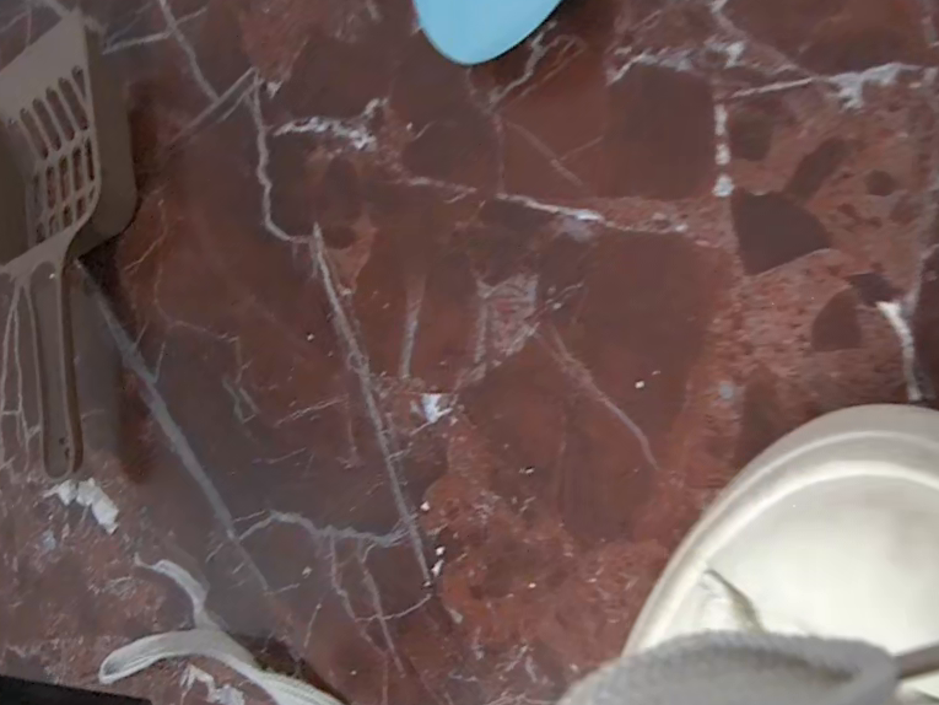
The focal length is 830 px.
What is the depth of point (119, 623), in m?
0.356
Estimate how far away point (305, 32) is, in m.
0.347
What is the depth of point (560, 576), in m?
0.265
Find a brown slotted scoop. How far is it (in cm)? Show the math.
Position in the image: (54, 144)
Edge pixels: (47, 33), (72, 472)
Apparent size = sqrt((72 - 47)^2 + (472 - 33)^2) = 440 px
Physical size: about 19.6 cm
Distance from the camera = focal length * physical size / apparent size = 830 * 19.6 / 440 = 37.0 cm
